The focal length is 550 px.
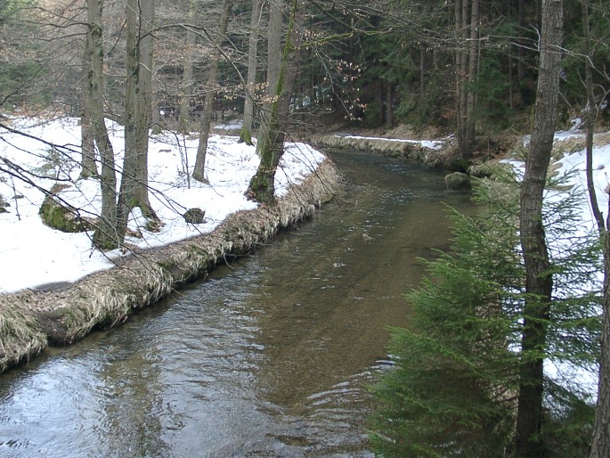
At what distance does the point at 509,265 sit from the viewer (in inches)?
156

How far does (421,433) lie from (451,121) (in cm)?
2499

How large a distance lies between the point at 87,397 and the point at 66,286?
91.3 inches

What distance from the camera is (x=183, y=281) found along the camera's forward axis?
8911 millimetres

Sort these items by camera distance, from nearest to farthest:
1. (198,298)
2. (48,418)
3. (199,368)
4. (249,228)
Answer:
(48,418)
(199,368)
(198,298)
(249,228)

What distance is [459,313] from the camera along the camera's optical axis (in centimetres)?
389

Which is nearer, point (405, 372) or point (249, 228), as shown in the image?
point (405, 372)

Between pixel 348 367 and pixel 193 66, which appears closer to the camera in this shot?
pixel 348 367

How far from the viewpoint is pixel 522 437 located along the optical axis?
3.82m

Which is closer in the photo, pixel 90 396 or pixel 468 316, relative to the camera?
pixel 468 316

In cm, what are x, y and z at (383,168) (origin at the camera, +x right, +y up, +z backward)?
(317, 245, -2234)

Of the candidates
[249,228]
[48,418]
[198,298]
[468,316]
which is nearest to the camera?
[468,316]

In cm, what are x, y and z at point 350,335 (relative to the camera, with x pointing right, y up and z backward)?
(57, -135, -707)

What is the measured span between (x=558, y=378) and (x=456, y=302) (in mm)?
1060

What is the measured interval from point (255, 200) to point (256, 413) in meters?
7.49

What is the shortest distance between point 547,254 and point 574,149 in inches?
517

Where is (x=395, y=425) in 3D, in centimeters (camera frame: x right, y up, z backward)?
(63, -137, -391)

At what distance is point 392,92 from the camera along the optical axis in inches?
1352

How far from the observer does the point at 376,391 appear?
4076mm

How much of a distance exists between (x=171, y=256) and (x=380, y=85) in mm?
28531

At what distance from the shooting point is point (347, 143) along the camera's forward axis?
3104cm

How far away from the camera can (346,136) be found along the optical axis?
32.0m

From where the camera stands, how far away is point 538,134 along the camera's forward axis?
12.9 ft
